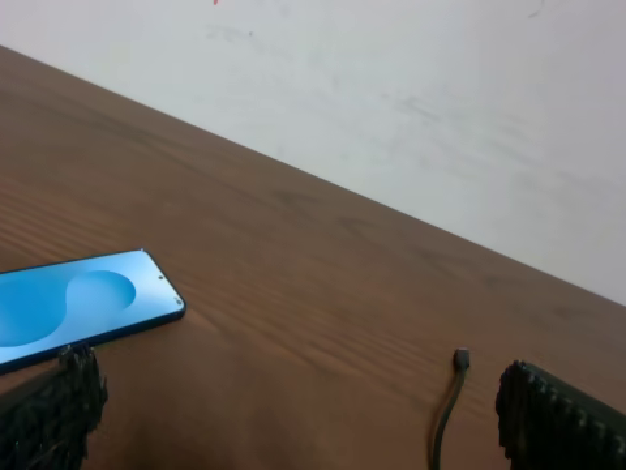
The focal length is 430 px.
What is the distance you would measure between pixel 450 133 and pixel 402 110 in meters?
0.072

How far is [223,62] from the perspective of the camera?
0.549 m

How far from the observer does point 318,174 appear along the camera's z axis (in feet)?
2.007

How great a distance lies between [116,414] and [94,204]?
0.695ft

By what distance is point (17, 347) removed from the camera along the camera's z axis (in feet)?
0.779

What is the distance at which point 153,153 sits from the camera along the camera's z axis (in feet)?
1.630

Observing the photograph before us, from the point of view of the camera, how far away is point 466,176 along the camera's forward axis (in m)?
0.593

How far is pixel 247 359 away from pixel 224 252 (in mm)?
123

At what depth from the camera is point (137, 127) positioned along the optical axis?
535 mm

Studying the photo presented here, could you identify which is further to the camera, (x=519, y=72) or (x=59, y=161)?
(x=519, y=72)

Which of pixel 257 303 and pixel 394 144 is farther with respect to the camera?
pixel 394 144

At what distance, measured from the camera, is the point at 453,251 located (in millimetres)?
592

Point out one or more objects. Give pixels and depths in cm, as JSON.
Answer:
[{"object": "connector", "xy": [462, 358], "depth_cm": 39.6}, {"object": "phone", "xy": [29, 313], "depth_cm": 25.8}, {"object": "white wall", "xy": [428, 118], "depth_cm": 55.8}]

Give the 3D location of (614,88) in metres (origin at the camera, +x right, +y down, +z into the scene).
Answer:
(0.367, -0.178, 0.521)

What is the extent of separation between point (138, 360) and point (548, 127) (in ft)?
1.792

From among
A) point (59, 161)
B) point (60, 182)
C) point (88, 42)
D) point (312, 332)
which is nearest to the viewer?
point (312, 332)

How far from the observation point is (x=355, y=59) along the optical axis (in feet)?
1.741

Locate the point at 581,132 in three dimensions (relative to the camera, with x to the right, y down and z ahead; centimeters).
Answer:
(34.3, -13.1, 54.9)
